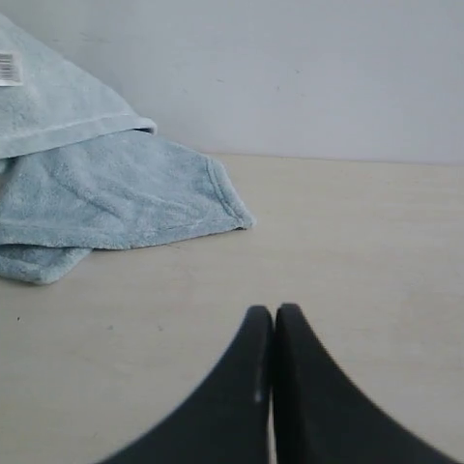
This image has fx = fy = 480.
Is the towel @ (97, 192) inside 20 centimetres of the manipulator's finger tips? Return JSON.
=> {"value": false}
